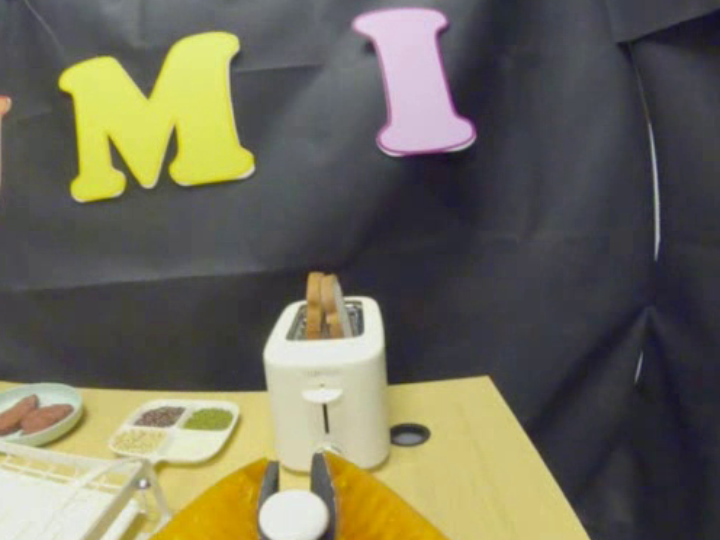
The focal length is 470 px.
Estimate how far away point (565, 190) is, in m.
0.679
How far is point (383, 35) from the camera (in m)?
0.661
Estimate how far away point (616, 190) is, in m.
0.655
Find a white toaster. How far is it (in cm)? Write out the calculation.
Location: (325, 372)
Opposite edges: (267, 387), (384, 381)
Apparent size = √((384 - 267)² + (387 - 381)²) = 117 px
True size ≈ 11.4 cm
Distance from the camera = focal length × true size / apparent size = 470 × 11.4 / 117 = 45.8 cm
